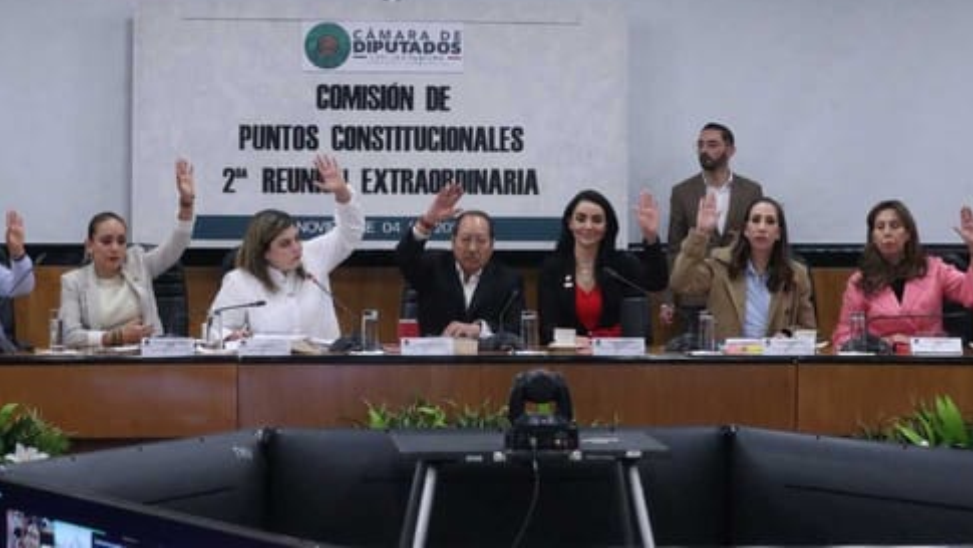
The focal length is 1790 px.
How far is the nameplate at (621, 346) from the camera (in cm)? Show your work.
Edges: (589, 346), (646, 346)
True span parallel to the image plane ≈ 18.0 cm
Apparent span = 646 - 589 = 57 px
Distance = focal length · true span / apparent span = 1790 · 18.0 / 57 = 565.3 cm
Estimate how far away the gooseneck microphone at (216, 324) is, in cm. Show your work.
Edges: (207, 317), (267, 304)
True span parallel to the image plane ≈ 20.8 cm
Apparent span = √((267 - 207)² + (317 - 304)²) = 61 px
Distance = focal length · true span / apparent span = 1790 · 20.8 / 61 = 610.4 cm
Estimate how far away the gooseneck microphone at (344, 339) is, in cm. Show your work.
Edges: (312, 275), (336, 352)
True span parallel to the image plane ≈ 25.6 cm
Apparent span = √((336 - 312)² + (352 - 275)²) = 81 px
Distance = focal length · true span / apparent span = 1790 · 25.6 / 81 = 565.7 cm
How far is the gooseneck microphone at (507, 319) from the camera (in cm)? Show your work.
Edges: (517, 285), (515, 350)
True span parallel to the image plane ≈ 21.0 cm
Apparent span = √((517 - 515)² + (350 - 285)²) = 65 px
Distance = focal length · true span / apparent span = 1790 · 21.0 / 65 = 578.3 cm
